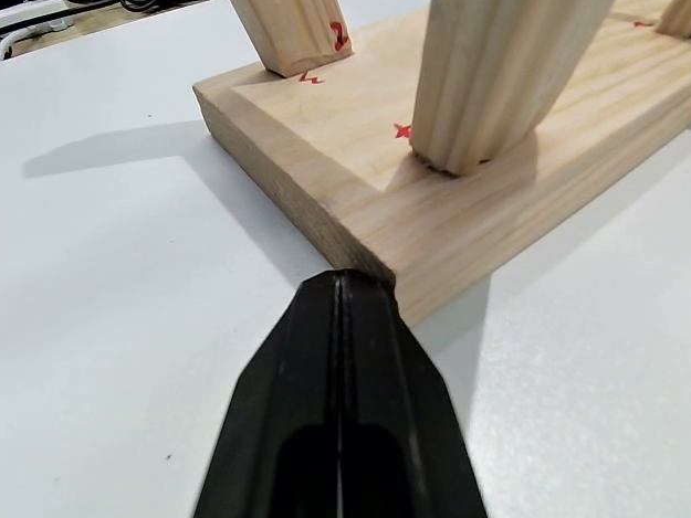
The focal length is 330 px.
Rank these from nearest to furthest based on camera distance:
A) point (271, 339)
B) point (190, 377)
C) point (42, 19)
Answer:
point (271, 339) → point (190, 377) → point (42, 19)

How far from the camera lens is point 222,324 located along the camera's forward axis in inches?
4.21

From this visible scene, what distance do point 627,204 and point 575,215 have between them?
23 mm

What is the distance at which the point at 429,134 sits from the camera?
0.095 metres

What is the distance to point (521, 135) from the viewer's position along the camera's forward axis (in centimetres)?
10.1

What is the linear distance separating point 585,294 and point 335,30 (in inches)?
6.15

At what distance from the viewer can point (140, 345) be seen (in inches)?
4.06

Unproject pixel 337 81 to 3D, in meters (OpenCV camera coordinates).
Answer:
(-0.004, -0.082, 0.157)

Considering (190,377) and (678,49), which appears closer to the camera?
(190,377)

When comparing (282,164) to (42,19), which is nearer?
(282,164)

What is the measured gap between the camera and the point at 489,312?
104mm

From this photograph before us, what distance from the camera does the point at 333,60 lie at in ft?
0.561

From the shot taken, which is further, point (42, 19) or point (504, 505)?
point (42, 19)

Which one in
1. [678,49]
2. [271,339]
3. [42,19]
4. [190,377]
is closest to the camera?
[271,339]

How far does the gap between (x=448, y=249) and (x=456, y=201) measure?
16mm

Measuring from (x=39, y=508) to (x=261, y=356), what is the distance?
72 millimetres

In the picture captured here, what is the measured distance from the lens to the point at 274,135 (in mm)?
128

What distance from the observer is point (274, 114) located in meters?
0.141

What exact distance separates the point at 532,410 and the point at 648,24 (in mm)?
208

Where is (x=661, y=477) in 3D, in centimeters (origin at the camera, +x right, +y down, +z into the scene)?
(7.3, 5.1, 7.6)

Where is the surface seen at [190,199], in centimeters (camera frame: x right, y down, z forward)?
(-7.1, -2.7, 15.3)

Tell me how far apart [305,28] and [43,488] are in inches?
7.42

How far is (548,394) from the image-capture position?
0.293 ft
